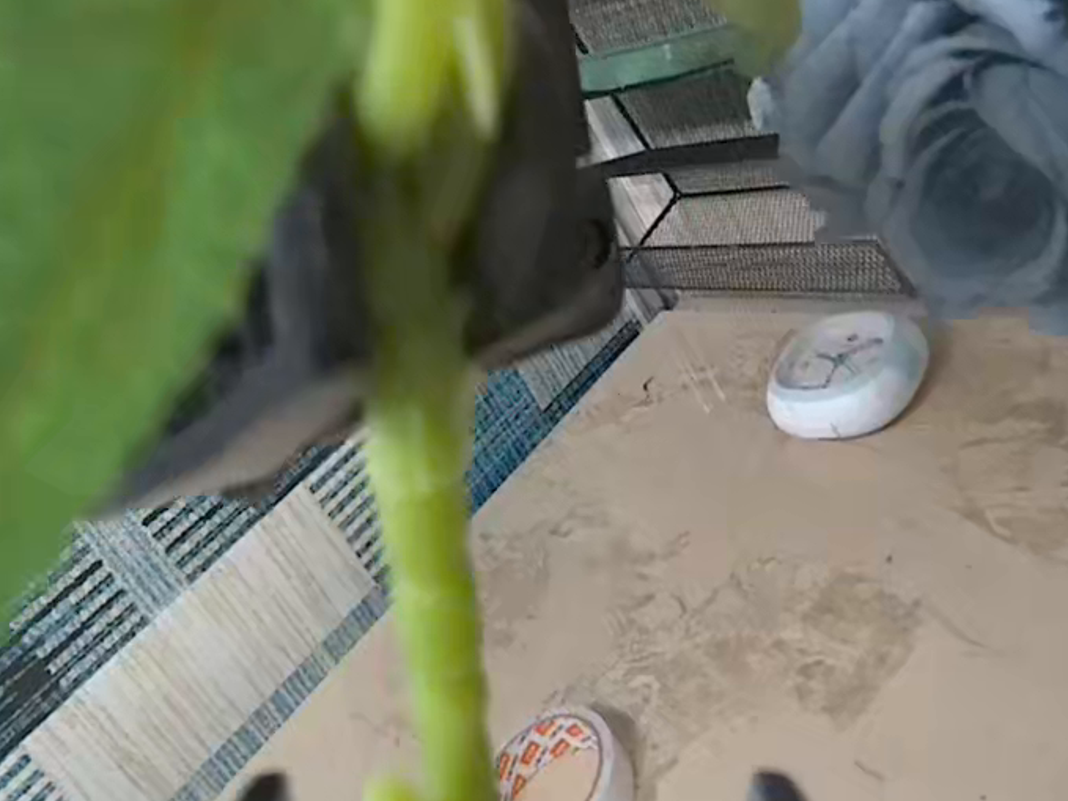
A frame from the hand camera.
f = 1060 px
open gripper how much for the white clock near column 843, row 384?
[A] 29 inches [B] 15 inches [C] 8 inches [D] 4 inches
D

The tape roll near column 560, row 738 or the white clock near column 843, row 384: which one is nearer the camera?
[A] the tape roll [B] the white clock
A

